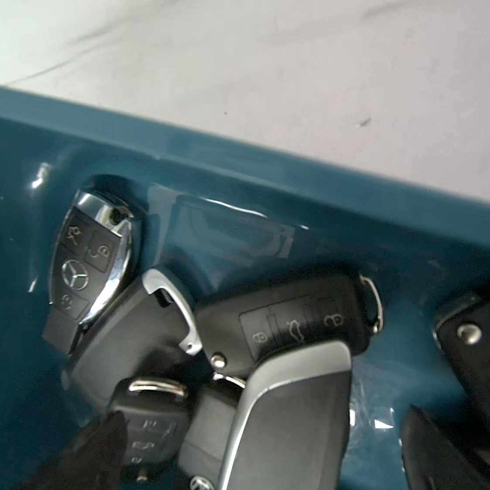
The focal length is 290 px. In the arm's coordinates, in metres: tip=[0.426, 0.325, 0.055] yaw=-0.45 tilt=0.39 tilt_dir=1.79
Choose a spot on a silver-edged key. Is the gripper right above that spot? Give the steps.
Silver-edged key: pixel (288, 429)
Going straight down, the gripper lands at: (267, 423)
Gap right in the image ~ 0.007 m
Gap up in the image ~ 0.000 m
Image right, in the arm's axes = (cos(yaw), sin(yaw)) = (cos(-0.45), sin(-0.45)) = (0.900, -0.435)
Image up, in the arm's axes = (-sin(yaw), cos(yaw)) = (0.435, 0.900)
Move = gap right * image right + gap up * image up = 0.007 * (0.900, -0.435) + 0.000 * (0.435, 0.900) = (0.006, -0.003) m
New position = tip + move = (0.426, 0.325) + (0.006, -0.003) = (0.432, 0.322) m
Length of the move = sqrt(0.006**2 + (-0.003)**2) = 0.007 m
Lined up (within 0.02 m)? 0.007 < 0.02, so yes
